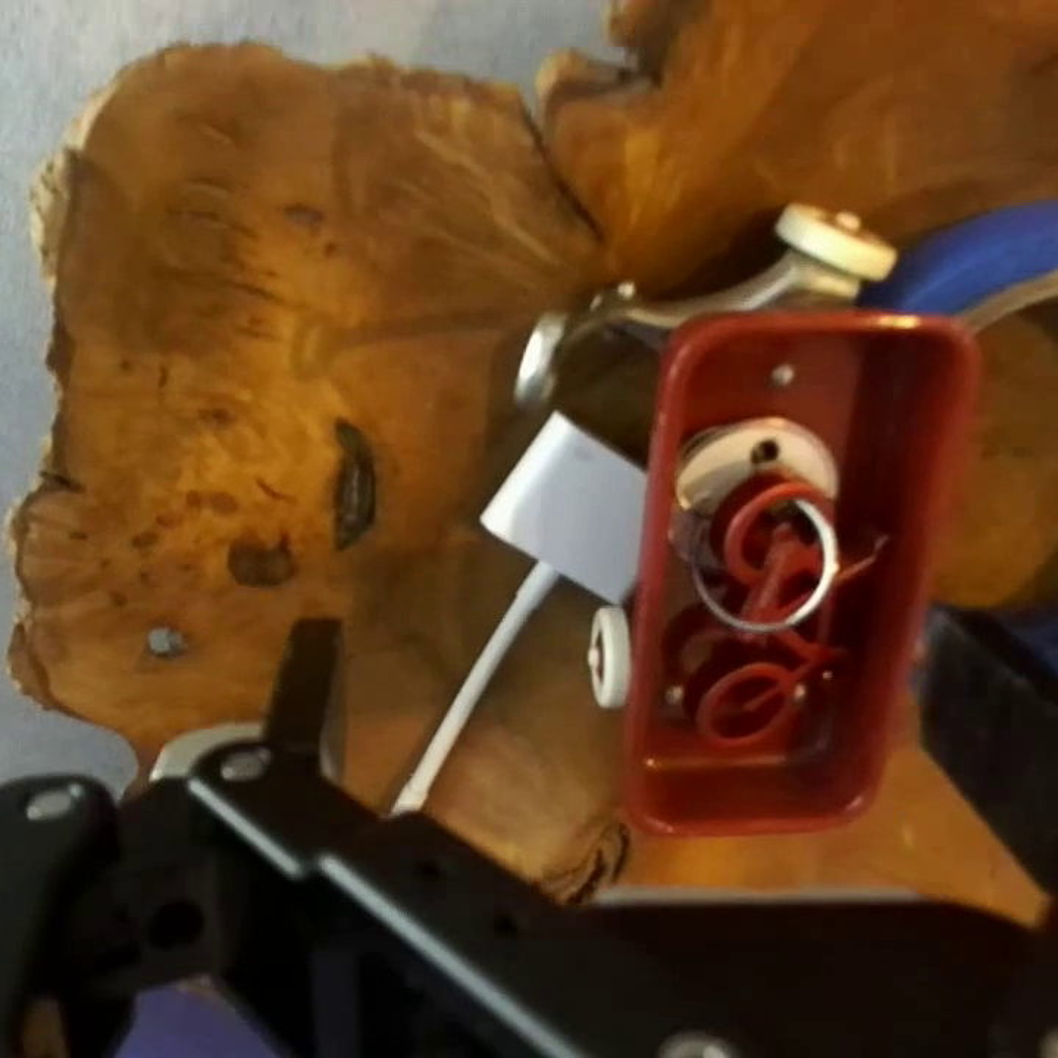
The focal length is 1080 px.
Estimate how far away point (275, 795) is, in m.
0.110
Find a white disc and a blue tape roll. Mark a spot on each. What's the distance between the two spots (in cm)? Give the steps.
White disc: at (825, 237), depth ~ 18.1 cm
Blue tape roll: at (1041, 252), depth ~ 17.9 cm
Offset in the image plane ~ 3.5 cm
Depth offset = 18.1 - 17.9 = 0.2 cm
Total distance = sqrt(offset in the image plane**2 + depth offset**2) = sqrt(3.5**2 + 0.2**2) = 3.5 cm
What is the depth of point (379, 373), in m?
0.204
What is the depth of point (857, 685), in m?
0.203
